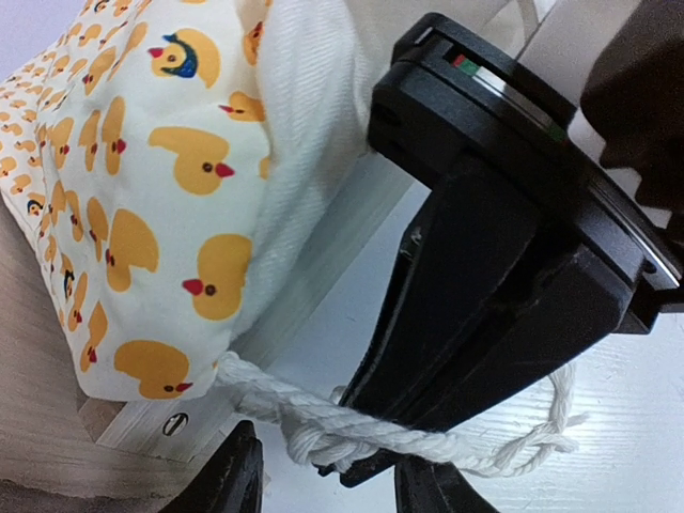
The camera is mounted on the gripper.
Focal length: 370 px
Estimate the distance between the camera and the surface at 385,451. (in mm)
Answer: approximately 71 mm
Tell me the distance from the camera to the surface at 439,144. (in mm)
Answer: approximately 67 mm
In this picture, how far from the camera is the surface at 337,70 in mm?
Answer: approximately 72 mm
